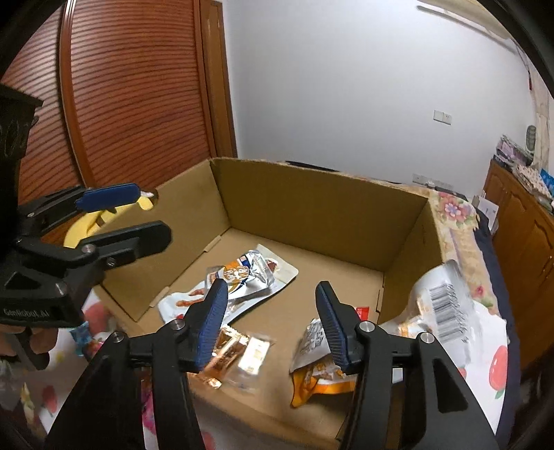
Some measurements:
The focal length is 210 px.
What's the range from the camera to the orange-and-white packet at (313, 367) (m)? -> 0.149 m
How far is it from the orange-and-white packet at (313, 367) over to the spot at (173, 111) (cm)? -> 102.7 cm
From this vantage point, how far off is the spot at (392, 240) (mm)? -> 235 mm
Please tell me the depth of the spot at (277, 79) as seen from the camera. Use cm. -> 154.9 cm
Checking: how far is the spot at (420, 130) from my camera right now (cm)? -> 129.4 cm
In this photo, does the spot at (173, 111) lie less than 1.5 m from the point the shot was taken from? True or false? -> true
